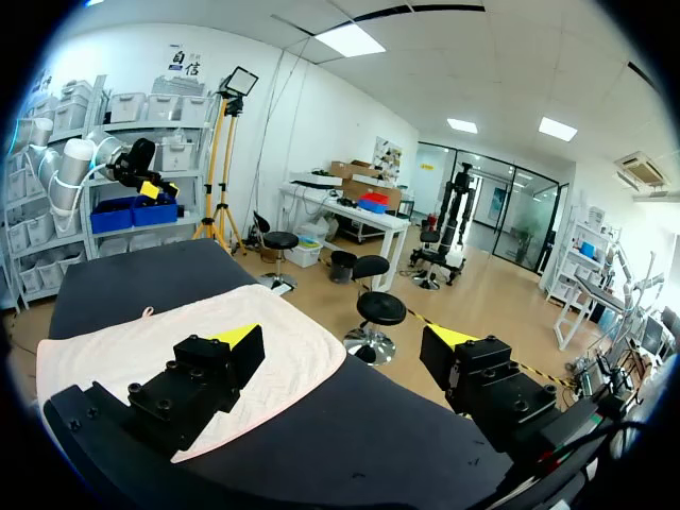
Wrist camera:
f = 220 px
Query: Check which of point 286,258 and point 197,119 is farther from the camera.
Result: point 286,258
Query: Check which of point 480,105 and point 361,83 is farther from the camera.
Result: point 361,83
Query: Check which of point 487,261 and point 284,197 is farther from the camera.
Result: point 487,261
